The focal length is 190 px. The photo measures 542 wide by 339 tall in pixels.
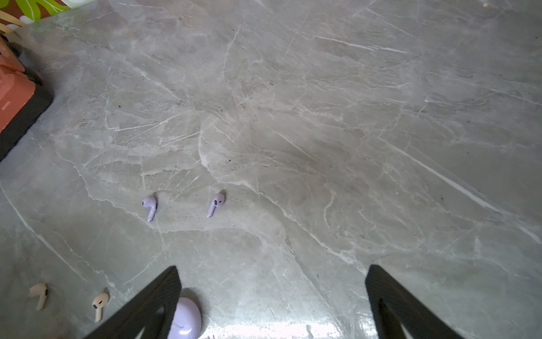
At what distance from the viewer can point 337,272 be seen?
0.679 ft

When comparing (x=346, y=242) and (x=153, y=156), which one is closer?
(x=346, y=242)

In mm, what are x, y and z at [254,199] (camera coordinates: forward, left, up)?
(242, 20, -37)

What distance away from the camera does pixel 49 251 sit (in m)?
0.287

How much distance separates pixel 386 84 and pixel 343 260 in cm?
20.7

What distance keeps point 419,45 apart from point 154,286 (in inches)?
13.77

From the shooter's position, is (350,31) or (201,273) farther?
(350,31)

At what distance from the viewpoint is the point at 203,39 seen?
1.042 ft

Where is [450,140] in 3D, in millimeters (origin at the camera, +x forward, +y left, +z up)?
(213, -203, 29)

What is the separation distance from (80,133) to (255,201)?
0.331m

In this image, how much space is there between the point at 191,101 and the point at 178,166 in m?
0.097

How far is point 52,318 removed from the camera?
0.262 m

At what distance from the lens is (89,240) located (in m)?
0.277

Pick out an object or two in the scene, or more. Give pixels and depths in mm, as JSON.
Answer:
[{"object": "lavender earbud", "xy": [151, 203], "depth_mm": 260}]

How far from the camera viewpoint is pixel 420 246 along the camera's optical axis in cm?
19.7

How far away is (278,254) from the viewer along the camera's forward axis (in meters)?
0.222

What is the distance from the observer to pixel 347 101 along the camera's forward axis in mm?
246

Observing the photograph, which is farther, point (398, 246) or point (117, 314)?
point (398, 246)
